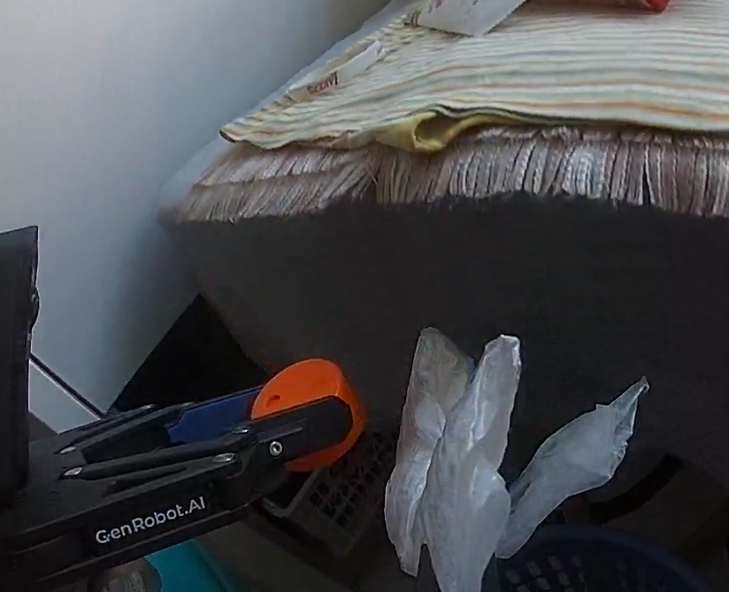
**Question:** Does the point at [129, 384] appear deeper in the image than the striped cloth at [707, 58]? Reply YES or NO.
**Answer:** YES

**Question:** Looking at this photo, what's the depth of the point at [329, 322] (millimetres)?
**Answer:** 356 millimetres

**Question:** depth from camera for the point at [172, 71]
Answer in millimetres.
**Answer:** 507 millimetres

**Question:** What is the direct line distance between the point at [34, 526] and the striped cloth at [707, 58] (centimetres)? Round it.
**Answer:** 25 centimetres

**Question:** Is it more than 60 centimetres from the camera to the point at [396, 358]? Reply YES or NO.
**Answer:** NO

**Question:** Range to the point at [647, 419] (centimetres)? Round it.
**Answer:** 24 centimetres

